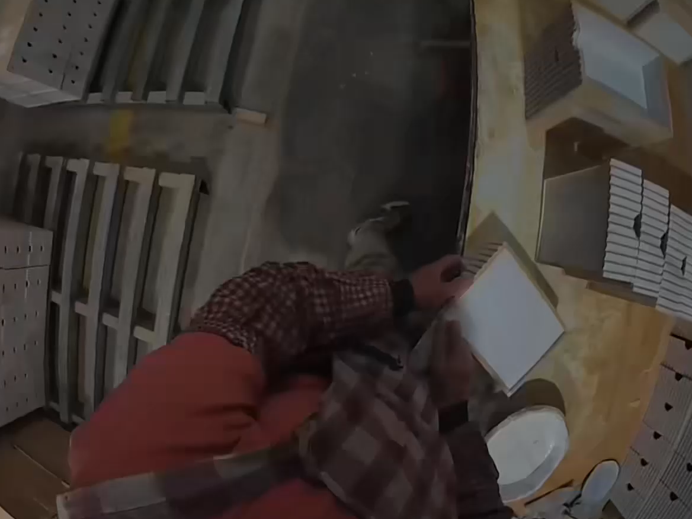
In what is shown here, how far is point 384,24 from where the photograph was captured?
1.11 m

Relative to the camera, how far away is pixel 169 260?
42.69 inches

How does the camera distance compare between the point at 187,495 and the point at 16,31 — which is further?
the point at 16,31

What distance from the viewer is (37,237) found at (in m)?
0.98

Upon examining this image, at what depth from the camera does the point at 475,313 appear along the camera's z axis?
470mm

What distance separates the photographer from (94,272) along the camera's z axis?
1.10 m

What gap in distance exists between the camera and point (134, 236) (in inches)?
42.87

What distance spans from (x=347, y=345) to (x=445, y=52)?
1126 millimetres

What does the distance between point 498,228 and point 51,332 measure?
163.2cm

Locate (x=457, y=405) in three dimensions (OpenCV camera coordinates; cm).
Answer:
(15.3, 18.6, 43.5)

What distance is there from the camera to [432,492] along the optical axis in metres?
0.26

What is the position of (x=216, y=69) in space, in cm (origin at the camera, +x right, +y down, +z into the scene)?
(-38.9, -61.7, 100.5)

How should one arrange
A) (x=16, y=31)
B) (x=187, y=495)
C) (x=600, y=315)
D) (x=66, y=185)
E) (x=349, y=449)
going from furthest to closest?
(x=66, y=185), (x=16, y=31), (x=600, y=315), (x=349, y=449), (x=187, y=495)

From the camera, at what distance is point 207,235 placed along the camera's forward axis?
1.20 m

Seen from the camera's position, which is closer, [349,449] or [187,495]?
[187,495]

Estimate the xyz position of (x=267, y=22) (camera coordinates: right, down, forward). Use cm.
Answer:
(-25.4, -90.5, 115.9)

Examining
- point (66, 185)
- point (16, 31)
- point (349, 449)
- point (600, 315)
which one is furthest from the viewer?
point (66, 185)

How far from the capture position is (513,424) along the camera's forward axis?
0.51 m

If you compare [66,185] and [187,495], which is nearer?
[187,495]

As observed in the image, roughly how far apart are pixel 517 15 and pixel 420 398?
0.63 metres

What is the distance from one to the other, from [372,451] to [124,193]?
1.31 metres

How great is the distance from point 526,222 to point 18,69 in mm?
1413

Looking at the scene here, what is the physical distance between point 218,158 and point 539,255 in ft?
3.42
